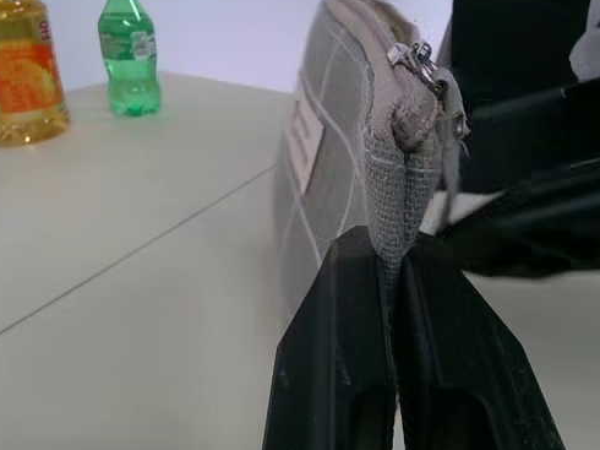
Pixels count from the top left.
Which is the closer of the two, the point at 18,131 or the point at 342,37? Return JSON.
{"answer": "point at 342,37"}
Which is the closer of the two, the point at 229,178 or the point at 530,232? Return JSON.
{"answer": "point at 530,232"}
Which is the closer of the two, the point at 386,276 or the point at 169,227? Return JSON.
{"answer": "point at 386,276"}
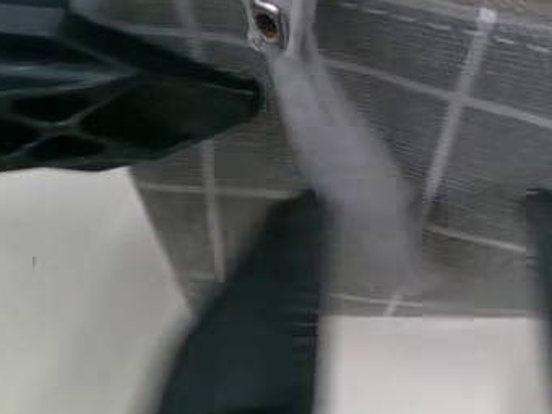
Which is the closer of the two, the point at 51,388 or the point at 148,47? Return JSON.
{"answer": "point at 148,47"}
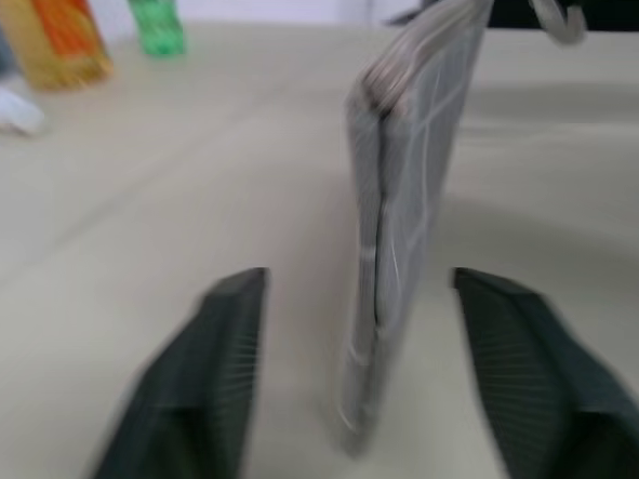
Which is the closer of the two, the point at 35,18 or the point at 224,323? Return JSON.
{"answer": "point at 224,323"}
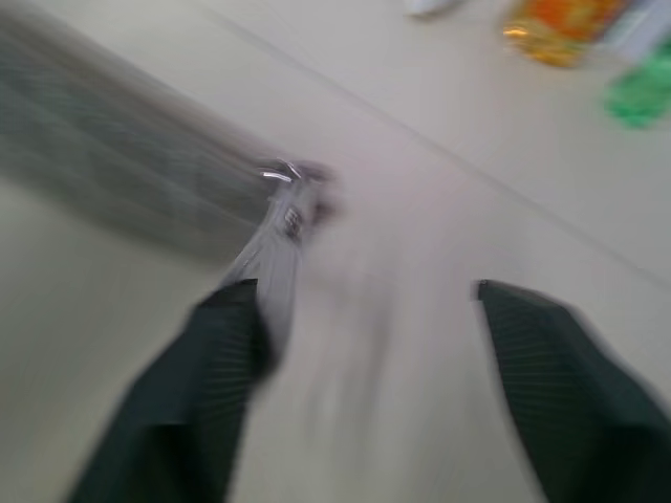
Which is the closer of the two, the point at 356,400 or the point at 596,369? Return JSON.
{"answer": "point at 596,369"}
